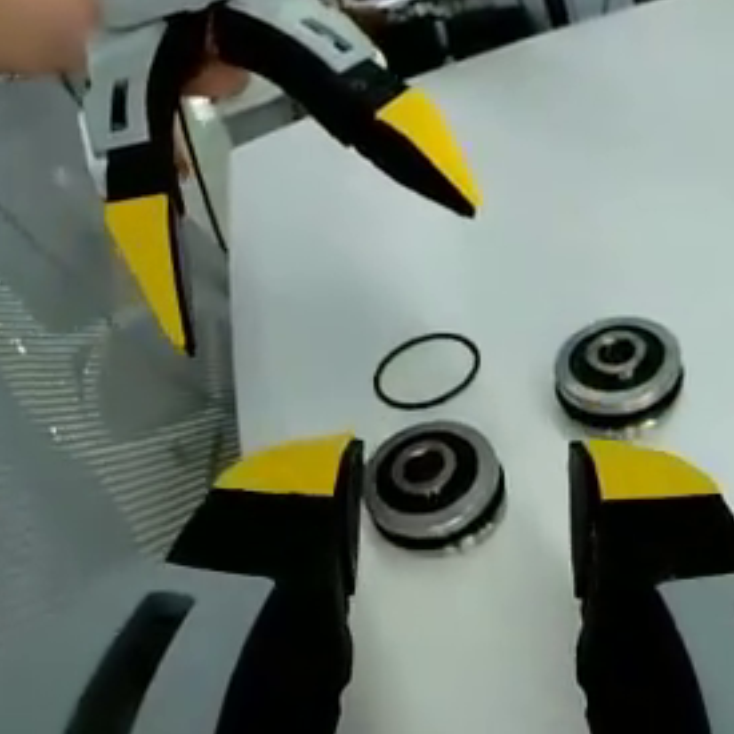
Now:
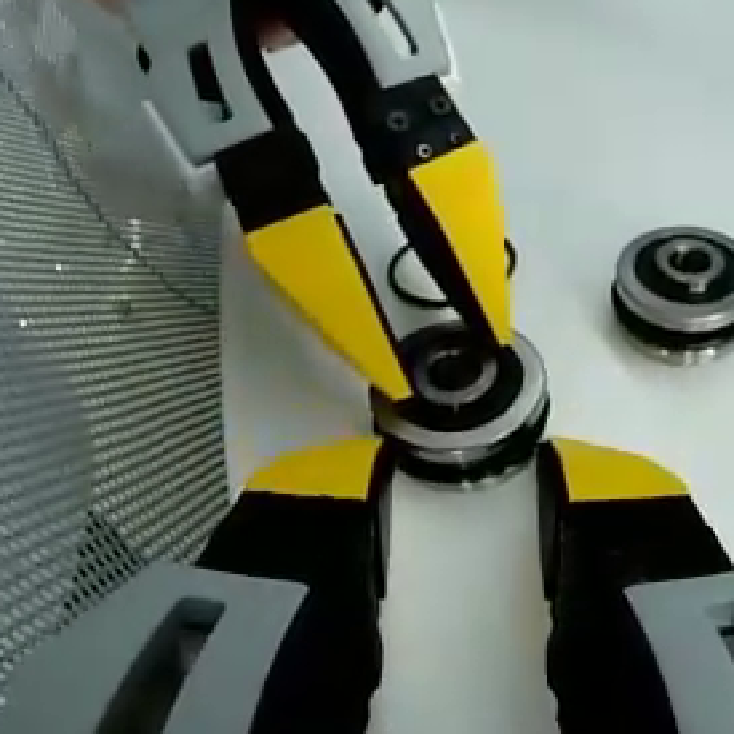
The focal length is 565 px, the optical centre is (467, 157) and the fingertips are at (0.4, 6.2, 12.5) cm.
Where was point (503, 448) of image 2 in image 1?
[464, 525]
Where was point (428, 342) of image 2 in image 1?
[403, 444]
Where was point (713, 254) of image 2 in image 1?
[638, 342]
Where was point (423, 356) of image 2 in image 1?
[398, 455]
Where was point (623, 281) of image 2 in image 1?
[561, 381]
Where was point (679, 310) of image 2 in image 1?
[613, 398]
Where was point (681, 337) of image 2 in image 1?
[620, 418]
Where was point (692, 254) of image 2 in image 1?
[619, 345]
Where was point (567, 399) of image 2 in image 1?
[520, 481]
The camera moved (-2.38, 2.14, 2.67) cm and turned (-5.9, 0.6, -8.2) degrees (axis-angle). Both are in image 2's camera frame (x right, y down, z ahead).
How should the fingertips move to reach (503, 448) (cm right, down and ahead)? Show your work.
In image 1: (464, 525)
Lens distortion: too large to triangulate
Estimated depth ≈ 11.2 cm
Right of the camera ≈ 0.8 cm
Down from the camera ≈ 6.4 cm
Offset = (right, down, depth) - fingertips = (0.8, 6.4, 11.2) - (0.4, 6.2, 12.5) = (0.4, 0.2, -1.3) cm
Would closing now pinch that exact spot? yes
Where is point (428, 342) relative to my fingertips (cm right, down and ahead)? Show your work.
In image 1: (403, 444)
Lens distortion: too large to triangulate
Estimated depth ≈ 13.5 cm
Right of the camera ≈ -1.0 cm
Down from the camera ≈ 4.6 cm
Offset = (right, down, depth) - fingertips = (-1.0, 4.6, 13.5) - (0.4, 6.2, 12.5) = (-1.4, -1.6, 1.0) cm
Would closing now pinch that exact spot? maybe
